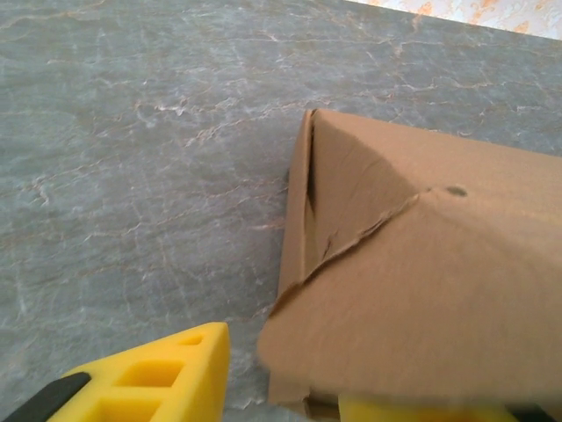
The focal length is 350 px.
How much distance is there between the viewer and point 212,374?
0.075 metres

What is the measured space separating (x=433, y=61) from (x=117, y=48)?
1.033 feet

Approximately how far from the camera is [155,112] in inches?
10.29

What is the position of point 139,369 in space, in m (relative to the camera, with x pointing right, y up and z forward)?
(-0.028, -0.033, 0.071)

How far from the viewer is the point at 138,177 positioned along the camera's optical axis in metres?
0.229

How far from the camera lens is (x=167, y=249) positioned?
20.8 cm

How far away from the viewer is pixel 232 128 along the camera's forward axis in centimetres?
26.7

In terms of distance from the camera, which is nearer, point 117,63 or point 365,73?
point 117,63

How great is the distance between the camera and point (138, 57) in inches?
11.42

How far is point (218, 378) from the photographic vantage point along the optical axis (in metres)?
0.082

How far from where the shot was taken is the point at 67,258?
194mm

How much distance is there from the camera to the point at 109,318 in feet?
0.597

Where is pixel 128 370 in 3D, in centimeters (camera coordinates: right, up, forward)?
(-2.9, -3.2, 6.8)

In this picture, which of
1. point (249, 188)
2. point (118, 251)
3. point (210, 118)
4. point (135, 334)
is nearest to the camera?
point (135, 334)

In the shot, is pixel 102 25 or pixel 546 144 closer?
pixel 102 25

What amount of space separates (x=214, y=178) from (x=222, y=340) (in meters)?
0.166

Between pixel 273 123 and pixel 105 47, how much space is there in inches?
6.19

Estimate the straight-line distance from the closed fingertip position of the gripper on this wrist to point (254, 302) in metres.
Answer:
0.109

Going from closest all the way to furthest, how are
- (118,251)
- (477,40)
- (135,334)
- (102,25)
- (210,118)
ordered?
(135,334) < (118,251) < (210,118) < (102,25) < (477,40)

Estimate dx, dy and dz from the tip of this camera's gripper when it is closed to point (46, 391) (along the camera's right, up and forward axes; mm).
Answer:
(-42, 3, -34)

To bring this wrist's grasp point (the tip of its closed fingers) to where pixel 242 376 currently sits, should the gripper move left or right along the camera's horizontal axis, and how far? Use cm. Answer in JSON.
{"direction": "left", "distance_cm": 1.9}

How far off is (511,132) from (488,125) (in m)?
0.024

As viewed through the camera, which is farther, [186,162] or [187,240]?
[186,162]

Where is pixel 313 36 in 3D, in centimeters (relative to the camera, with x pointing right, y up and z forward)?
(3.7, 18.0, 35.3)

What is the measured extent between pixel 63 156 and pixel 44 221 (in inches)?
1.95

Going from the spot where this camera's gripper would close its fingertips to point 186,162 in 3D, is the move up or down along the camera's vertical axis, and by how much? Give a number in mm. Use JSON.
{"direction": "up", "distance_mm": 70}

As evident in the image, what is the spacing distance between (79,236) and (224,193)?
91 millimetres
